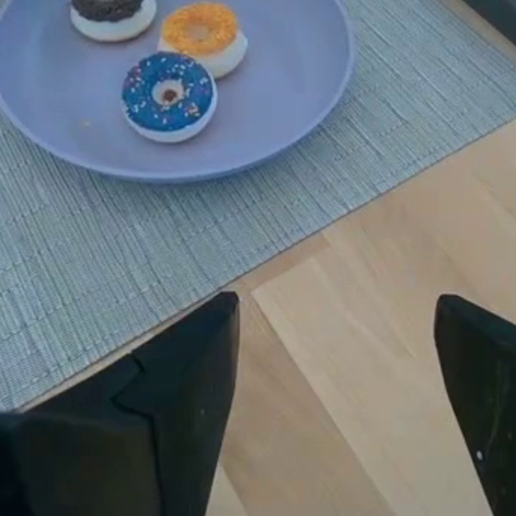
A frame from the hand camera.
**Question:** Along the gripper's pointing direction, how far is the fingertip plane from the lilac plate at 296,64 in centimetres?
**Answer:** 21.8 centimeters

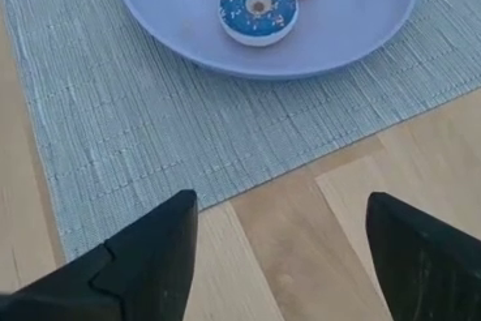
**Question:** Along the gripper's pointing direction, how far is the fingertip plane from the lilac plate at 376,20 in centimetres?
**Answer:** 19.4 centimeters

